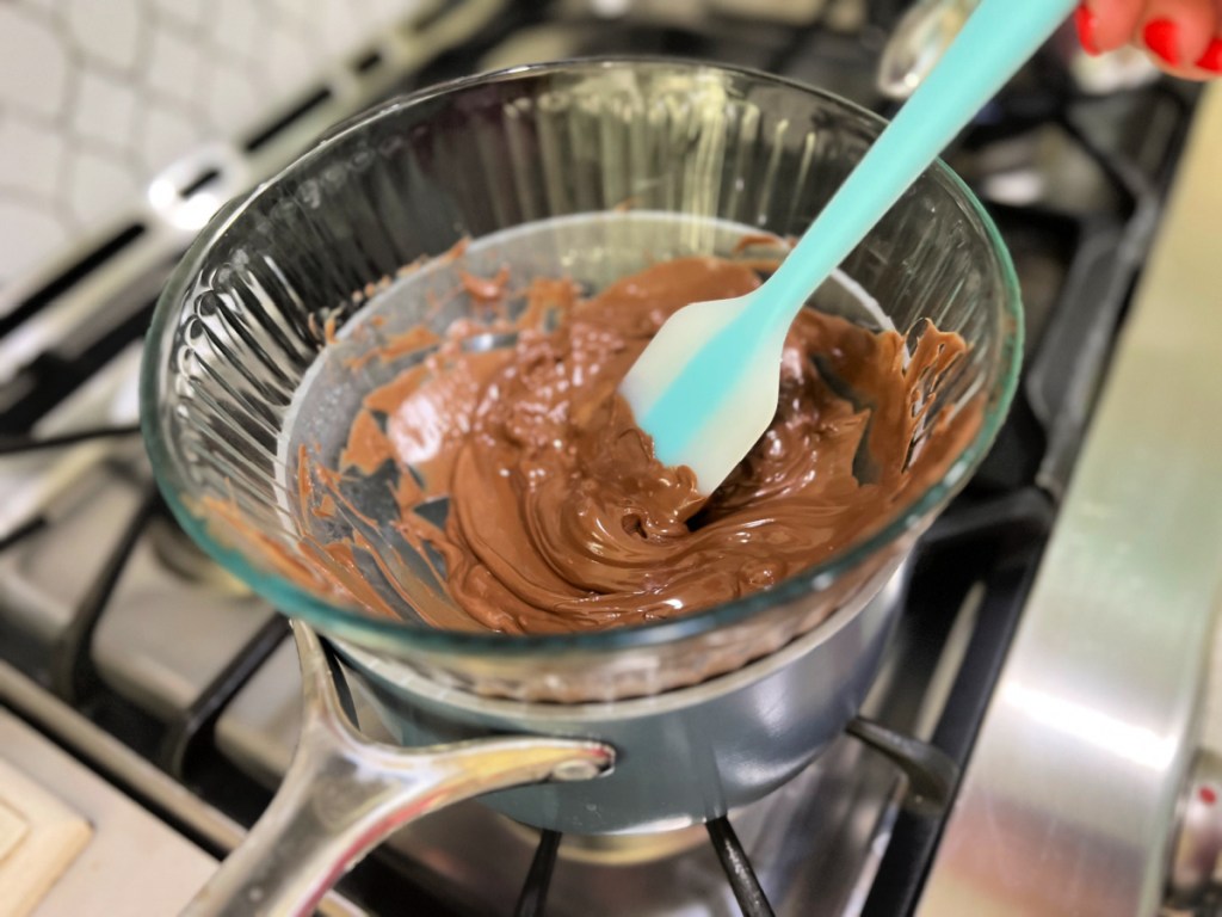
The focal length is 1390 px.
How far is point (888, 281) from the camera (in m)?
0.41
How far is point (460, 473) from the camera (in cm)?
43.6
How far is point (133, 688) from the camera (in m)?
0.44
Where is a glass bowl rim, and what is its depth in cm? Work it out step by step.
Location: (610, 635)
Opposite edges: (146, 447), (1013, 379)
Size in pixels = sqrt((1013 - 146)**2 + (447 - 379)**2) = 870 px
Physical size ~ 19.4 cm
Depth = focal length * physical size / size in pixels = 1390 * 19.4 / 870 = 31.0 cm
